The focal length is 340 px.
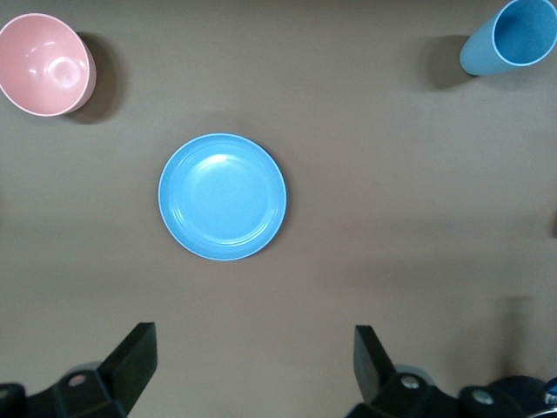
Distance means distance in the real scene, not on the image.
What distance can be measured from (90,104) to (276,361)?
52.2cm

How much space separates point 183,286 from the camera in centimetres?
56.6

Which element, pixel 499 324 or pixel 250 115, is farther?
pixel 499 324

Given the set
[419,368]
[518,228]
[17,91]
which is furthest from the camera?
[419,368]

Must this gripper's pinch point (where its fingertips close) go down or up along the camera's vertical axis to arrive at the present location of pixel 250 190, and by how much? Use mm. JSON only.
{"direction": "up", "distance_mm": 91}

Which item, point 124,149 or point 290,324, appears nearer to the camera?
point 124,149

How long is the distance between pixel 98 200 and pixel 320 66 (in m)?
0.412

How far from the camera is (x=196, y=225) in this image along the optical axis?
0.542 meters

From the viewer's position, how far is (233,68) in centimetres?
50.8

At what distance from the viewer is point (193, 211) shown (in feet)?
1.766

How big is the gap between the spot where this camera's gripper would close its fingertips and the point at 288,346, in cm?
45.1

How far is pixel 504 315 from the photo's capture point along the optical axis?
560mm

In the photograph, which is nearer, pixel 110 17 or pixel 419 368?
pixel 110 17

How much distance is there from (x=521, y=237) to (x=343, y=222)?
28.9 centimetres

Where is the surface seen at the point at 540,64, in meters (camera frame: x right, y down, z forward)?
(0.386, -0.216, 0.496)

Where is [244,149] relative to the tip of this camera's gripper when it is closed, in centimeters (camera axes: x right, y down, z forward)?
(-4.5, -15.3, 35.3)

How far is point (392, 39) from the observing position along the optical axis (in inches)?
19.51

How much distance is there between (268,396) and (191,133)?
47.3 centimetres

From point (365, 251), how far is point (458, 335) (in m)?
0.220

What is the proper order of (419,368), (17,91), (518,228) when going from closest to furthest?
(17,91) < (518,228) < (419,368)

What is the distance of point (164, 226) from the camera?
551mm

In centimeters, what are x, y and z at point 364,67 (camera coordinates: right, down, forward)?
(12.5, -21.4, 50.3)

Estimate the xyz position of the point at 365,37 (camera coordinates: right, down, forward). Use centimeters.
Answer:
(12.5, -25.7, 49.6)

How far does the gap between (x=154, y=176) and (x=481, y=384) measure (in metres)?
0.660

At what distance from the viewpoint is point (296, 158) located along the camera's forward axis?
20.77 inches

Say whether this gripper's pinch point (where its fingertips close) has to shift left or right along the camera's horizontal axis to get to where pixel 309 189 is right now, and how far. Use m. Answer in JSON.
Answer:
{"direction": "right", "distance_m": 0.056}

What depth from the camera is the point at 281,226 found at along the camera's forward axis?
1.788ft
